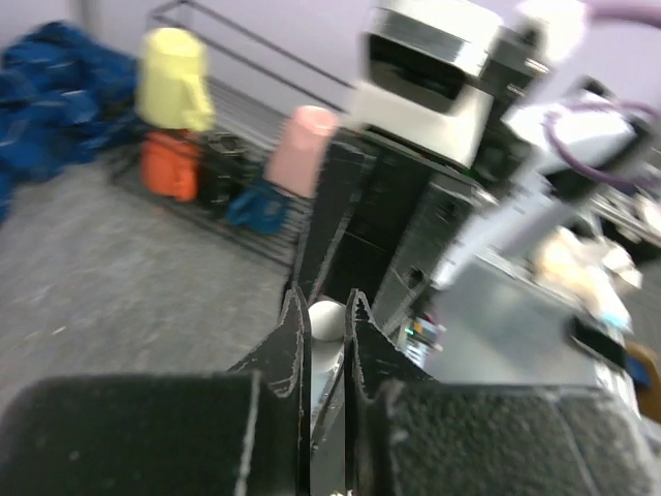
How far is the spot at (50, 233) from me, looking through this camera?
56.9 cm.
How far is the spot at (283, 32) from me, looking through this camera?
72.4 cm.
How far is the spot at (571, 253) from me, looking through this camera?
87.9 cm.
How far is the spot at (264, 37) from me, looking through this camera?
73.9 cm.
